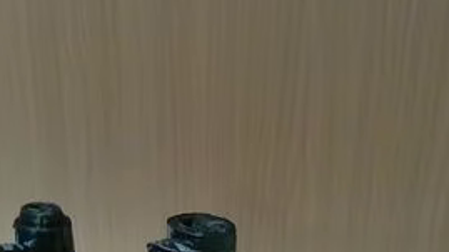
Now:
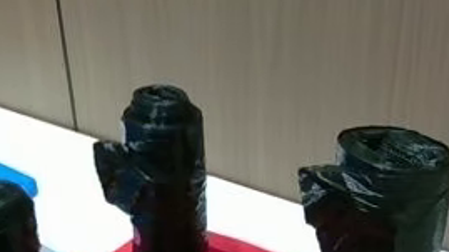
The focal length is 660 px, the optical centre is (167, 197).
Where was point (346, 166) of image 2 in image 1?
[174, 238]
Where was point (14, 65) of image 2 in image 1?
out of view
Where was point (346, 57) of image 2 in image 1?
[141, 172]
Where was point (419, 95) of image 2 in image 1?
[195, 194]
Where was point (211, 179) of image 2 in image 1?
out of view
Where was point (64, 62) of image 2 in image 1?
out of view
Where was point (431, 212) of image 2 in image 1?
out of view
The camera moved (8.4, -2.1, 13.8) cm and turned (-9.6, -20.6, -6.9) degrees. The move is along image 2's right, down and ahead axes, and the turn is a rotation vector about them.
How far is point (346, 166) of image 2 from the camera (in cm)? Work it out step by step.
In image 1: (174, 238)
Lens distortion: small
Without the rotation = (174, 238) rotated by (9.6, 20.6, 6.9) degrees = (425, 141)
Parallax in x = 425 - 346 = 79 px
Pixels from centre = 425 - 167 = 258 px
Depth = (focal length * move right - pixels from centre * move ahead) / parallax = (660 * 8.4 - 258 * 13.8) / 79 = (5544 - 3560.4) / 79 = 1983.6 / 79 = 25.1 cm
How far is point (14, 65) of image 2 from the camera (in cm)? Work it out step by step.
In image 1: out of view, so can't triangulate
Depth by eye: about 70.7 cm
